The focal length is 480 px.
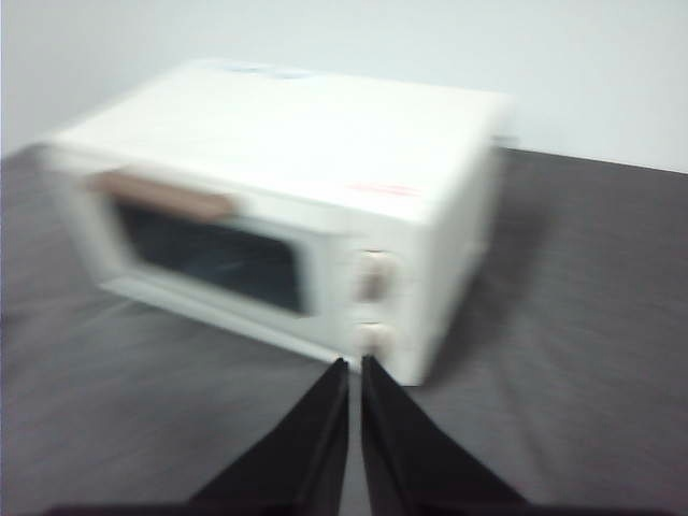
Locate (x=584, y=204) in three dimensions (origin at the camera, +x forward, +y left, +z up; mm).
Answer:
(634, -302, 67)

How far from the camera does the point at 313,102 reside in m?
0.443

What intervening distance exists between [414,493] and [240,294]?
15.84 inches

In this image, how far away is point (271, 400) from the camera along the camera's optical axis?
444 millimetres

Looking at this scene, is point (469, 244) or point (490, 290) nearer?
point (469, 244)

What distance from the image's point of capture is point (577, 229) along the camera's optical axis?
596 mm

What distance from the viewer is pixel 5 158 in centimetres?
84.9

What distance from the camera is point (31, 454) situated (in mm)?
417

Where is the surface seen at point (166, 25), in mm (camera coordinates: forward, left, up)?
(857, 328, 407)

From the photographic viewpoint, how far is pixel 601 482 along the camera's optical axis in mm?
369

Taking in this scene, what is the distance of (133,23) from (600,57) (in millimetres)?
780

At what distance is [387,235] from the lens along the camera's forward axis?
31.5cm

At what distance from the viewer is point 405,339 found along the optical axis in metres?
0.372

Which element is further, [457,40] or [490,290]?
[457,40]

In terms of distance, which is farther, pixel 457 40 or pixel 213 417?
pixel 457 40

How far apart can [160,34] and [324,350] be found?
727mm

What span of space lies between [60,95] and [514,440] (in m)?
1.186

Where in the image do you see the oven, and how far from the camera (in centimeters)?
[291, 204], 33.8 centimeters
